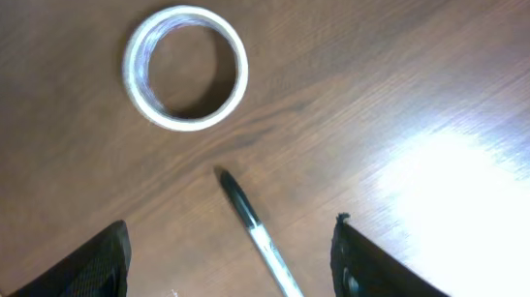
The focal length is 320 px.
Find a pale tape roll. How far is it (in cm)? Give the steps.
Pixel: (177, 16)
Edge pixels: (185, 6), (185, 131)
Apparent span = 131 - 6 = 125 px
True span ≈ 9.2 cm
Depth = focal length × true span / apparent span = 320 × 9.2 / 125 = 23.6 cm
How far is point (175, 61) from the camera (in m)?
0.255
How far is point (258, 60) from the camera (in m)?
0.249
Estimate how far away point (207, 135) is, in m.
0.258
